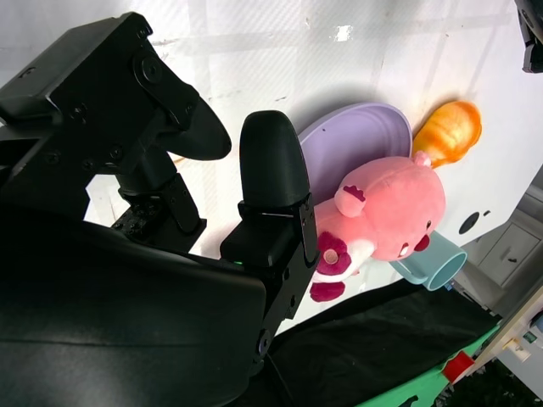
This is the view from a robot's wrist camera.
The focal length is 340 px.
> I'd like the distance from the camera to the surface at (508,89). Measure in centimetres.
46.5 centimetres
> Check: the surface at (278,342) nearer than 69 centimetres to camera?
no
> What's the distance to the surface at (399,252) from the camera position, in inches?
13.0 inches
